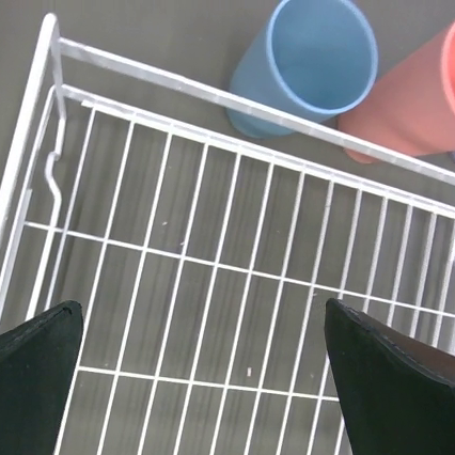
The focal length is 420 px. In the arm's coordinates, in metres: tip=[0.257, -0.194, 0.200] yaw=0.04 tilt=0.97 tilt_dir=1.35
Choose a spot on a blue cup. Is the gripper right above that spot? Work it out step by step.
Blue cup: pixel (311, 64)
Spot straight below the gripper: (122, 292)
Gap right in the image: about 0.131 m
Gap up in the image: about 0.170 m
Image right, in the arm's axes = (cos(yaw), sin(yaw)) = (cos(0.04), sin(0.04)) = (0.999, 0.040)
Image up, in the arm's axes = (-sin(yaw), cos(yaw)) = (-0.040, 0.999)
Move = gap right * image right + gap up * image up = 0.131 * (0.999, 0.040) + 0.170 * (-0.040, 0.999) = (0.124, 0.175) m
Target = tip + move = (0.257, -0.194) + (0.124, 0.175) = (0.381, -0.019) m
Distance to move = sqrt(0.124^2 + 0.175^2) = 0.214 m
Lined up (within 0.02 m)? 0.214 >= 0.02, so no
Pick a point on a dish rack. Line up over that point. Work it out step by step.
Dish rack: pixel (201, 245)
Spot straight below the gripper: (122, 292)
Gap right in the image: about 0.063 m
Gap up in the image: about 0.038 m
Image right, in the arm's axes = (cos(yaw), sin(yaw)) = (cos(0.04), sin(0.04)) = (0.999, 0.040)
Image up, in the arm's axes = (-sin(yaw), cos(yaw)) = (-0.040, 0.999)
Move = gap right * image right + gap up * image up = 0.063 * (0.999, 0.040) + 0.038 * (-0.040, 0.999) = (0.061, 0.040) m
Target = tip + move = (0.257, -0.194) + (0.061, 0.040) = (0.318, -0.154) m
Distance to move = sqrt(0.061^2 + 0.040^2) = 0.073 m
Lined up already (within 0.02 m)? 0.073 >= 0.02, so no
